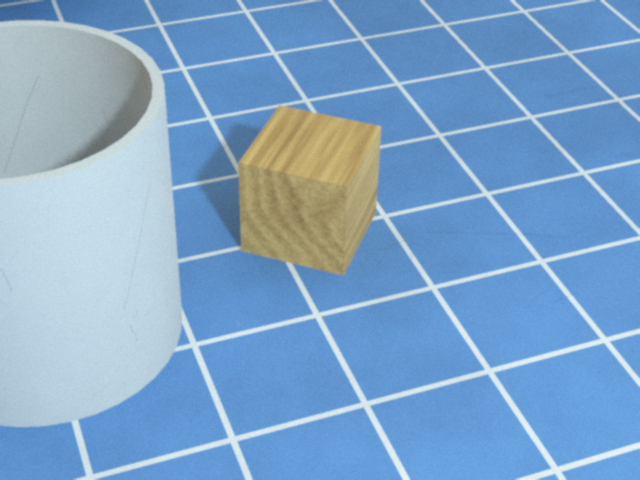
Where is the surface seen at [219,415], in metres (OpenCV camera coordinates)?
(-0.028, 0.049, 0.315)

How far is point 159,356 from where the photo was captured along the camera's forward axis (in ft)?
1.063

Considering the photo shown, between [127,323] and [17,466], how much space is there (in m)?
0.047

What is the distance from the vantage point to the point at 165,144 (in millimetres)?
297

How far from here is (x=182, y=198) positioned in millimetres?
392

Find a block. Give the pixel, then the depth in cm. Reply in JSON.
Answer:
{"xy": [309, 189], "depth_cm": 34.5}

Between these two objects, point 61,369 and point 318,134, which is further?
point 318,134

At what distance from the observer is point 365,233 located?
0.379 metres

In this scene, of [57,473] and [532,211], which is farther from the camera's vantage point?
[532,211]

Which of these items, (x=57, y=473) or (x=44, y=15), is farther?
(x=44, y=15)

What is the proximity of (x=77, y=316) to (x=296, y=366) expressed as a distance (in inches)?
2.75

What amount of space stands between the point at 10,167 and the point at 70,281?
0.078 m

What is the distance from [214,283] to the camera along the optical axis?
14.09 inches

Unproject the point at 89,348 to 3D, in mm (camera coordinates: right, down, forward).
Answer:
(-61, 29, 299)

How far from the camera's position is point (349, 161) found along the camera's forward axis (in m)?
0.350

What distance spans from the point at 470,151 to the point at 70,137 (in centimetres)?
15.1

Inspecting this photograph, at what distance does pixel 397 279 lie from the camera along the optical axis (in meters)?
0.361

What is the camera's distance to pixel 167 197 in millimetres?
305
